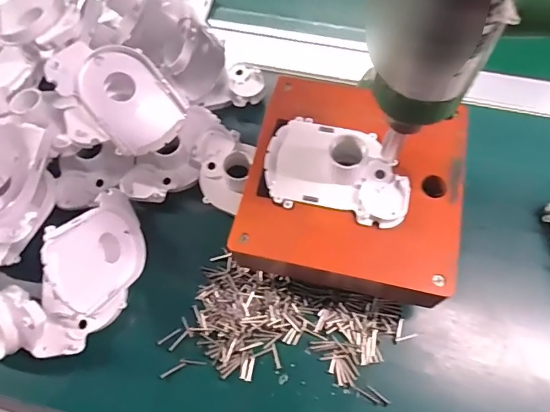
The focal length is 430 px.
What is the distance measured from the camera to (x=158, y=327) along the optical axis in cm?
33.8

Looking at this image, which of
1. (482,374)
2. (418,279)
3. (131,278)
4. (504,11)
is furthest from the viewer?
(131,278)

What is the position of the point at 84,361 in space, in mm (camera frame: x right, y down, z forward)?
(-144, 118, 330)

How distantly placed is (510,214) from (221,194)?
0.833 feet

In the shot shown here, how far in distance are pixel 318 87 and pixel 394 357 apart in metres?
0.22

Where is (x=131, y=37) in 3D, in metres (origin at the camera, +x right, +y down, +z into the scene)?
(-0.117, -0.137, 0.348)

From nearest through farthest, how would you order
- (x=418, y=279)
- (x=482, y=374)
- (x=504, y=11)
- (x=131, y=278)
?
(x=504, y=11)
(x=418, y=279)
(x=482, y=374)
(x=131, y=278)

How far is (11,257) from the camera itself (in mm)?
341

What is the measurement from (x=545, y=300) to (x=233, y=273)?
0.822 ft

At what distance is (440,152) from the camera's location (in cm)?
30.9

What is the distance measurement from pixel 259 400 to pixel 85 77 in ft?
0.91

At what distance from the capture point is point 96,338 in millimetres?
334

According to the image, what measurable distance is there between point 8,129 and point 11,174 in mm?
42

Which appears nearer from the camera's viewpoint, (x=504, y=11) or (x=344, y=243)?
(x=504, y=11)

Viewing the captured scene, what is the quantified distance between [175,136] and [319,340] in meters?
0.20

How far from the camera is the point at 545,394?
30.4 centimetres

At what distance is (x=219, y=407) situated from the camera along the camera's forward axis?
314mm

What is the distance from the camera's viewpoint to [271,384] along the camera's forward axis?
12.58 inches

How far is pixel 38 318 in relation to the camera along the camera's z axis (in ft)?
0.99

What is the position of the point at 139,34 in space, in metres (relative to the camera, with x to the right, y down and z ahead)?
(-0.112, -0.142, 0.353)

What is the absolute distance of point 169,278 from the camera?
13.86 inches

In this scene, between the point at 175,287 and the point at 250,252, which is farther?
the point at 175,287

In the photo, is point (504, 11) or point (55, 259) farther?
point (55, 259)
